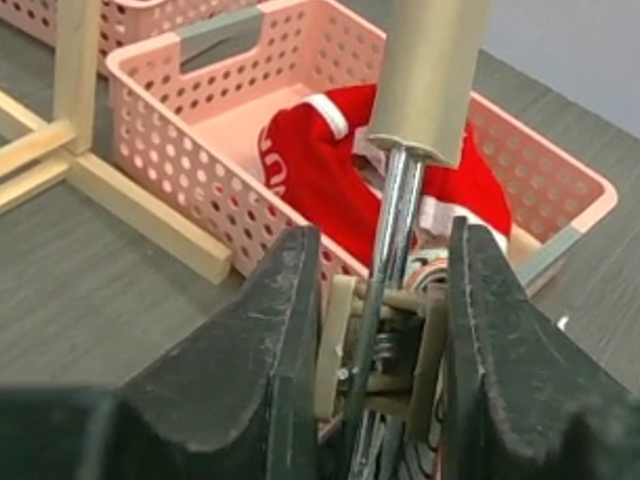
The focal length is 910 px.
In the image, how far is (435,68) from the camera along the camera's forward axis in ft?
0.431

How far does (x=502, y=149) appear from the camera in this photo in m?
0.644

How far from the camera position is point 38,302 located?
1.784 feet

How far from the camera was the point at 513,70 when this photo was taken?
0.859 metres

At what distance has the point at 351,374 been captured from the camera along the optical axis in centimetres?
13.3

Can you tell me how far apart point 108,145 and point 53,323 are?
0.149 m

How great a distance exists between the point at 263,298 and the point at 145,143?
49.8 centimetres

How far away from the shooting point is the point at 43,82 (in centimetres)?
69.1

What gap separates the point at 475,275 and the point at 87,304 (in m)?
0.462

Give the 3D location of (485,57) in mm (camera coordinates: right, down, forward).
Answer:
(163, -179, 868)

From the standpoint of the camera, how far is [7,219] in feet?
1.918

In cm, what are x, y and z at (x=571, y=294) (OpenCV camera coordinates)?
(18.0, 3.8, 64.3)

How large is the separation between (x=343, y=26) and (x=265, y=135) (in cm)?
15.0

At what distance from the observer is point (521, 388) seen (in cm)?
8.2

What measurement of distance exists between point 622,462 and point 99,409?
0.024 m

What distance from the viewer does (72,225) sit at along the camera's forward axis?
1.943 feet

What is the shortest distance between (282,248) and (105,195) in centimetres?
49.2

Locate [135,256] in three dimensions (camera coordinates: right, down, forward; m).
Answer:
(-0.115, 0.009, 0.584)
